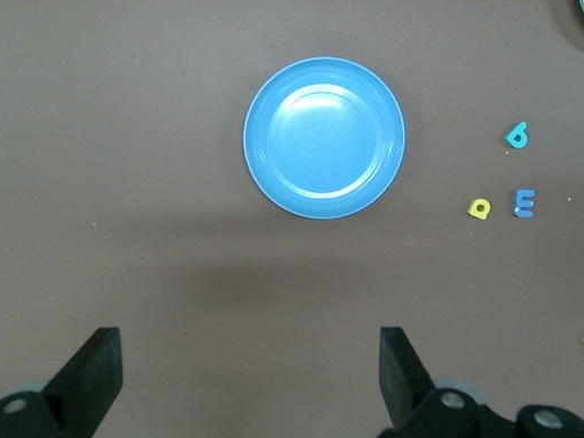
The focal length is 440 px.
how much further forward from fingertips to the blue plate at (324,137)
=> 40 cm
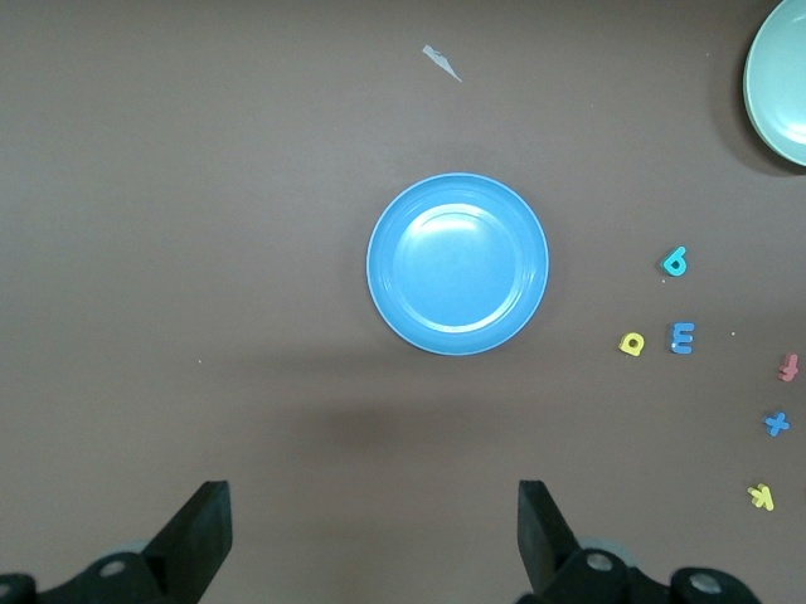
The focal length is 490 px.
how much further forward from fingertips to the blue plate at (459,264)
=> 39 cm
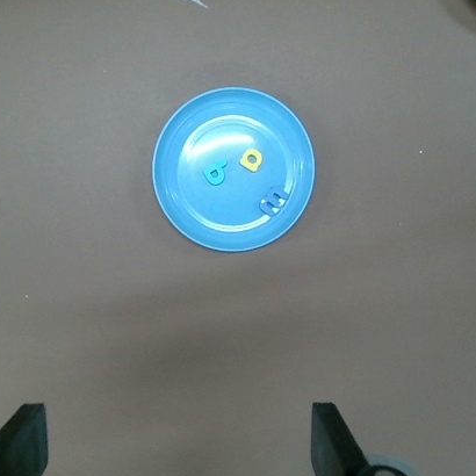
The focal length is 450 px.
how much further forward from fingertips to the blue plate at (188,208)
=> 41 cm
